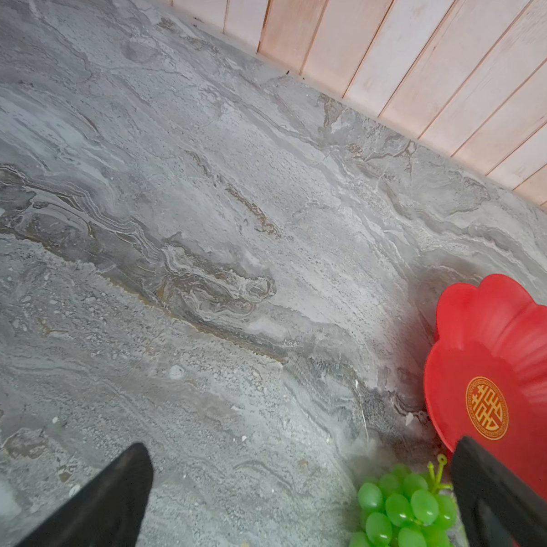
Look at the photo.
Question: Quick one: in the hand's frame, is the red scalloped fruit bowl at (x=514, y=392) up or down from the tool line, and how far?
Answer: 17.7cm down.

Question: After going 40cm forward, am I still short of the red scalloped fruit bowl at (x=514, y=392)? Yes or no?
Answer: No.

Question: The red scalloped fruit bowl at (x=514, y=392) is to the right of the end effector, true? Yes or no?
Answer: Yes.

